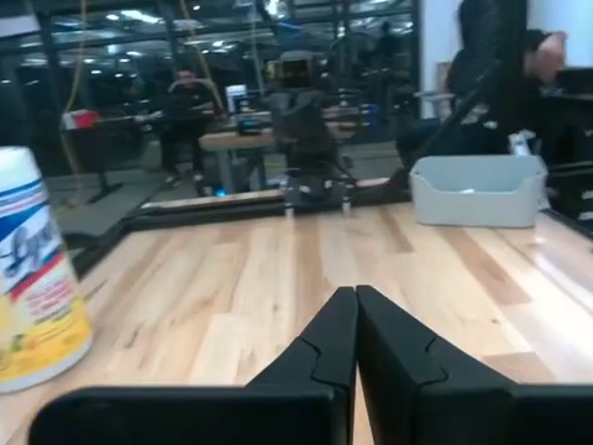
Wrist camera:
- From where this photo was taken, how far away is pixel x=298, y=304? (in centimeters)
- Depth: 46.9 centimeters.
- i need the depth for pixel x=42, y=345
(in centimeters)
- Close to 38.3 centimeters.
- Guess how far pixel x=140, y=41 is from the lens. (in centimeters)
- It's 403.8 centimeters away.
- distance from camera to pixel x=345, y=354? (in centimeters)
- Estimated at 6.7 centimeters.
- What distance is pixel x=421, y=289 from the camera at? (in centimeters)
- The depth is 46.4 centimeters.
